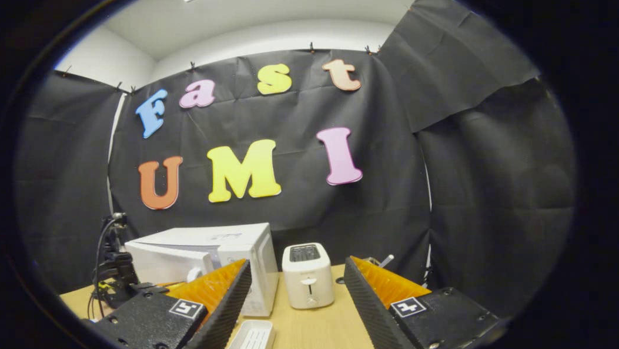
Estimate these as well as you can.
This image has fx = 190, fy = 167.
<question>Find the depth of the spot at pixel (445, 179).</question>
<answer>It's about 68.3 centimetres away.</answer>
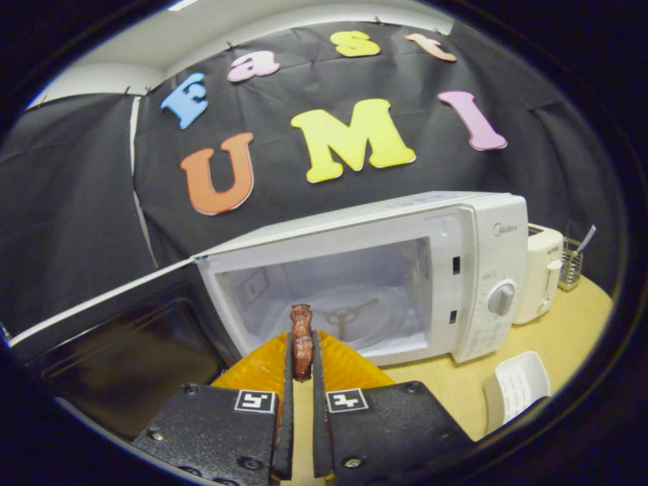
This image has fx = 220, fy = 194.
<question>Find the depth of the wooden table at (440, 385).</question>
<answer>It's about 20.5 centimetres away.</answer>
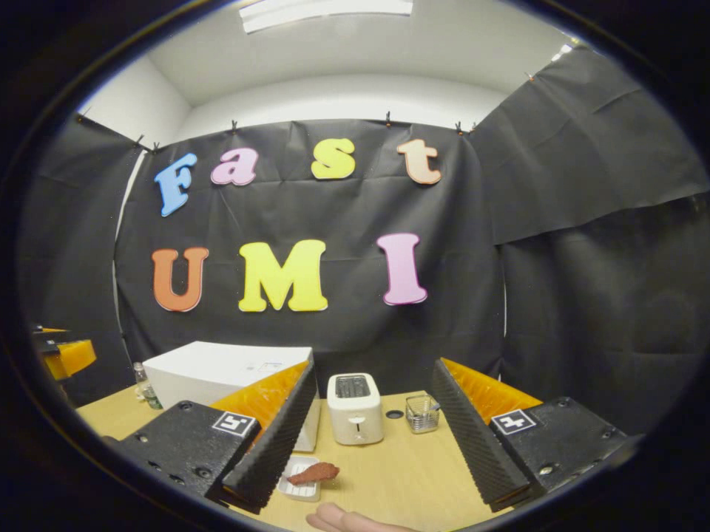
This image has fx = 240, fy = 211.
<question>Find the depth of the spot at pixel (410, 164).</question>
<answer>It's about 97.6 centimetres away.</answer>
